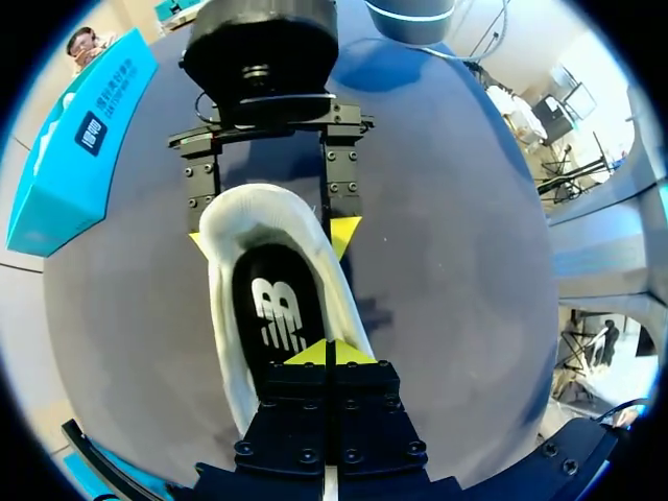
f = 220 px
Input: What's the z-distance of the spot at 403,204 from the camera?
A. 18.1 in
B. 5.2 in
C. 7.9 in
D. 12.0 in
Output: C
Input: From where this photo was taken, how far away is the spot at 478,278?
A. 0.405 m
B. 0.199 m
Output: B
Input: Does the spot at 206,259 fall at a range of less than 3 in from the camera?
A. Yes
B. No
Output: B
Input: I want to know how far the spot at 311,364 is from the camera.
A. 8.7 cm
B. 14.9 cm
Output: A
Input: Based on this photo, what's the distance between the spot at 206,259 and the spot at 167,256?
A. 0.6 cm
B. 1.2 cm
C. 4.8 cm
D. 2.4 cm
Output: C
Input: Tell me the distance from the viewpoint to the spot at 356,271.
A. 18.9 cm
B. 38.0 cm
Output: A
